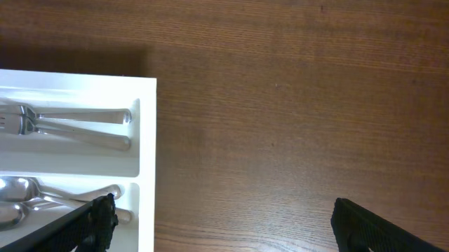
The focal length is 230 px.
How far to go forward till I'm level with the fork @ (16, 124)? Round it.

Counting only the direction the gripper points, the fork @ (16, 124) is ahead of the jaw tips by 8 in.

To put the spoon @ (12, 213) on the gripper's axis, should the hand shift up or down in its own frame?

For pointing at the spoon @ (12, 213), the required vertical shift in the gripper frame is down.

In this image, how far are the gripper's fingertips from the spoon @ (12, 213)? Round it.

The distance separating the spoon @ (12, 213) from the fingertips is 14 in.

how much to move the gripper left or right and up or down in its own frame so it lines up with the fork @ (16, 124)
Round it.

In gripper coordinates, pointing the fingers straight at the fork @ (16, 124) calls for a shift of 11 in to the left and 2 in down.

